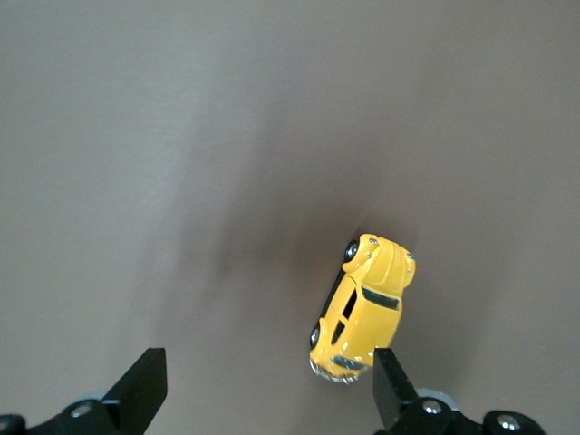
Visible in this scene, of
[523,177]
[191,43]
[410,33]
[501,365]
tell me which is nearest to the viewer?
[191,43]

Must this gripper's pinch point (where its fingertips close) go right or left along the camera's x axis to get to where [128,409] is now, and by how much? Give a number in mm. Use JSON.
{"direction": "left", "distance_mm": 45}

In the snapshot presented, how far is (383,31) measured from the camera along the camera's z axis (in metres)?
0.244

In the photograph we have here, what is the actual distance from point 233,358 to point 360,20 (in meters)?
0.257

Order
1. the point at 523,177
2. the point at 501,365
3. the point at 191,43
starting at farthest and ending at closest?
the point at 501,365, the point at 523,177, the point at 191,43

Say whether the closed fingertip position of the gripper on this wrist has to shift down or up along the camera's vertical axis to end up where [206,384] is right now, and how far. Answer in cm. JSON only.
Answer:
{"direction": "down", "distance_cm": 5.9}

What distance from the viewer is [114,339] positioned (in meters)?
0.243

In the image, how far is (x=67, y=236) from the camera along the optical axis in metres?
0.229

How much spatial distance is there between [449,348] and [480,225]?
0.344ft

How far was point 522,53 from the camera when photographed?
26.2cm

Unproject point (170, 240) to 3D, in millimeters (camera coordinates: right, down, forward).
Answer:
(-84, 13, 240)

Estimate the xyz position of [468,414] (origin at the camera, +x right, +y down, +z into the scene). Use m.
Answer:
(0.152, 0.168, 0.302)

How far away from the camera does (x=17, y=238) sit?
22.4cm

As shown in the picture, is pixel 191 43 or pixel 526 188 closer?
pixel 191 43

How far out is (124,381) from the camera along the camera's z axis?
0.121 metres

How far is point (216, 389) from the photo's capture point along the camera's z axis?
0.261 meters

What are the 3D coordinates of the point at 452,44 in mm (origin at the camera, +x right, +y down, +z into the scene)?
(116, -128, 253)

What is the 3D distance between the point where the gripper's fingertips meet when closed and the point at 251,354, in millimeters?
107

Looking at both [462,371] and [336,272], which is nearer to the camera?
[336,272]

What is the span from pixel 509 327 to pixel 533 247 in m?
0.070

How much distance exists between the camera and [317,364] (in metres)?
0.257

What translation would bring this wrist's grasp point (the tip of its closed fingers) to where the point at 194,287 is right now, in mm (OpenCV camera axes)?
(-59, -15, 83)

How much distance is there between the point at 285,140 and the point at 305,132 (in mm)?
16

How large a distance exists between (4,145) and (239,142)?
144 mm

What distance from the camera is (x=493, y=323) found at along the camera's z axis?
0.293 metres

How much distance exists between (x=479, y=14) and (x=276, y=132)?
0.172m

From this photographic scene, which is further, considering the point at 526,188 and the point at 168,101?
the point at 526,188
